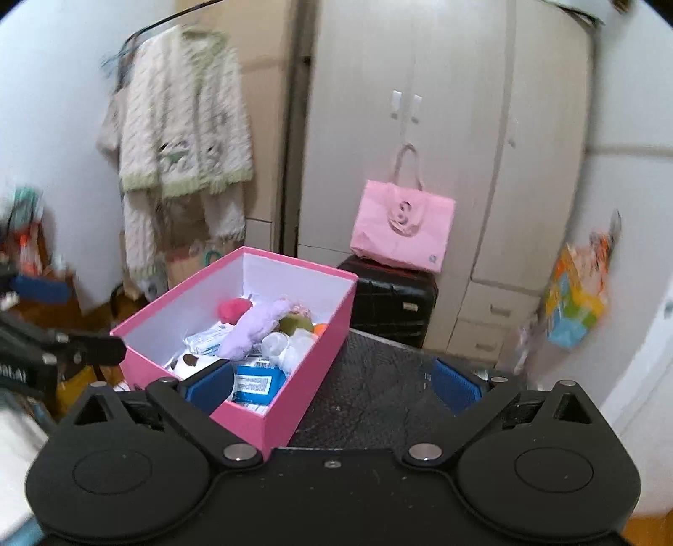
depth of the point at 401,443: 13.2 in
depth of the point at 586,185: 32.6 in
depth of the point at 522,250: 40.8 in
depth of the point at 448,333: 50.4 in
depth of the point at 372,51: 33.7 in
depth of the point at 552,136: 32.1 in
